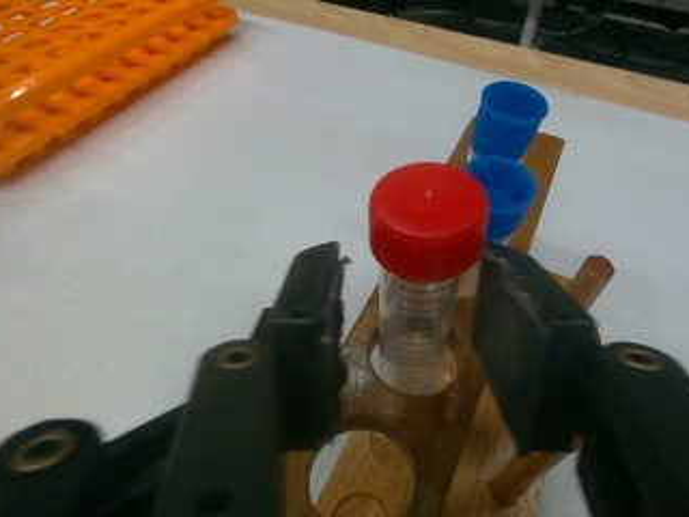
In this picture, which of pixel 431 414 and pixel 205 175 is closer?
pixel 431 414

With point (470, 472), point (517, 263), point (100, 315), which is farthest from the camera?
point (100, 315)

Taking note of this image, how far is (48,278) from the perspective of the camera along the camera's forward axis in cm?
24.0

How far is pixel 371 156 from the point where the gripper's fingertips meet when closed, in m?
0.20

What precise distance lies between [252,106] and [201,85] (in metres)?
0.05

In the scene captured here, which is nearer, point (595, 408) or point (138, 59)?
point (595, 408)

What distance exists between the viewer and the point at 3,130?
0.914ft

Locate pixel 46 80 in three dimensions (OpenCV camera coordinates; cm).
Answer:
(-17.3, -10.3, 27.6)

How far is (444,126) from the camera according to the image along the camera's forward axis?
0.32m

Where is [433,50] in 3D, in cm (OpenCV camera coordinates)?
(8.2, -19.0, 42.4)

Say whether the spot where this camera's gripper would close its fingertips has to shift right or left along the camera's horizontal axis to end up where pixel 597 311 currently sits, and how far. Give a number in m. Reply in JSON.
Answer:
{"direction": "right", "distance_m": 0.107}

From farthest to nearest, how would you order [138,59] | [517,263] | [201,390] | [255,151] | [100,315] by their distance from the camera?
[138,59], [255,151], [100,315], [517,263], [201,390]

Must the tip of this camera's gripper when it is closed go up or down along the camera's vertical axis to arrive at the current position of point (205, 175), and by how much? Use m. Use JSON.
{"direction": "up", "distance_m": 0.057}

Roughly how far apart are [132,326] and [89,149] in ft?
0.49

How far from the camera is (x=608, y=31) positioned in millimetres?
1702

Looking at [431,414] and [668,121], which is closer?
[431,414]

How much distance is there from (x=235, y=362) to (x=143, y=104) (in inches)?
12.74

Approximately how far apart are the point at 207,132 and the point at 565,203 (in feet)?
0.76

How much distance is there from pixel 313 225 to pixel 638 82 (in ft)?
1.05

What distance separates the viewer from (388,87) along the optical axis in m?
0.35

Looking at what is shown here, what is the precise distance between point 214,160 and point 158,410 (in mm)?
162

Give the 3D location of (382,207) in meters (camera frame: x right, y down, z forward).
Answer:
(0.006, -0.008, 0.074)

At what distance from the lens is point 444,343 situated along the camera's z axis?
0.281ft

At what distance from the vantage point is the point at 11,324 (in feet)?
0.73

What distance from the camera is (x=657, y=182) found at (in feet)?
0.90

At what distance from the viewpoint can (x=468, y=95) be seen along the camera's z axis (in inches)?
13.32

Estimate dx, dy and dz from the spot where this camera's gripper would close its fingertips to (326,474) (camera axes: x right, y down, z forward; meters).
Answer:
(-0.020, 0.074, 0.061)
